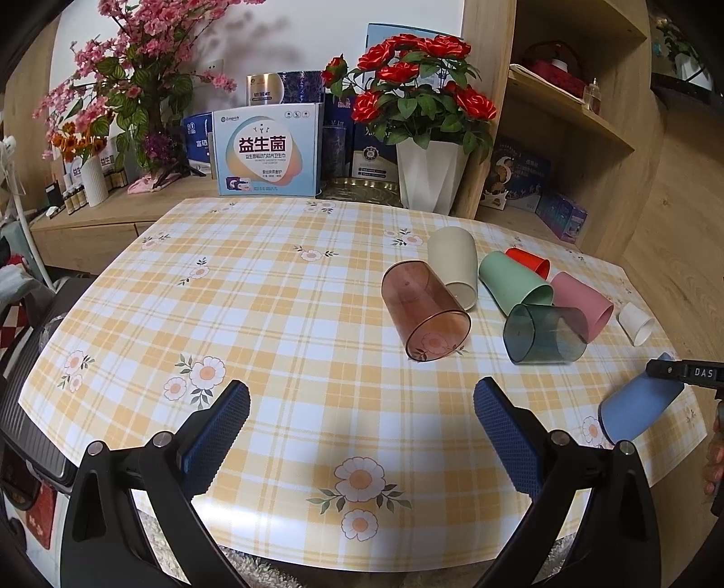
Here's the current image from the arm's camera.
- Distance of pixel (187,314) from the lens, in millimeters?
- 294 millimeters
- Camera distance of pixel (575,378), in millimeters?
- 271 millimeters
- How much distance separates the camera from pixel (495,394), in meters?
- 0.092 meters
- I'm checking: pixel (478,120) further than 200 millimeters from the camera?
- yes
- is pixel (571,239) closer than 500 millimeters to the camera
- no
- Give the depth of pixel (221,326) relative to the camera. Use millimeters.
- 288 millimeters
